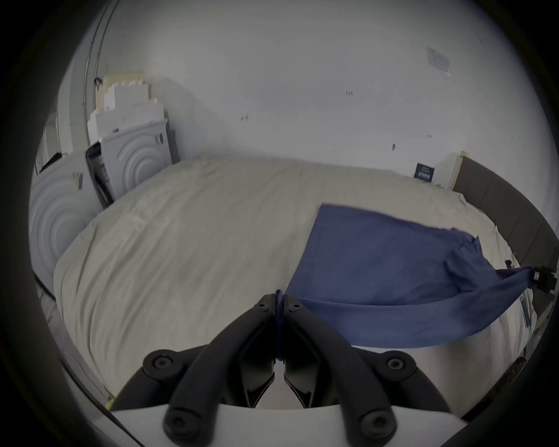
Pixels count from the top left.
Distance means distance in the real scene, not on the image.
What is the Euclidean distance between point column 414, row 257 and point column 279, row 270? Roughly is fine. Answer: 12 in
Guess how far point column 414, row 257 is from the lens. Roughly is fine. Answer: 12 in
What depth would a depth sensor at the camera report for point column 279, row 270? Roughly is fine. Answer: 12 in
Is point column 201, row 170 or is point column 240, row 106 the farther one from the camera? Answer: point column 240, row 106
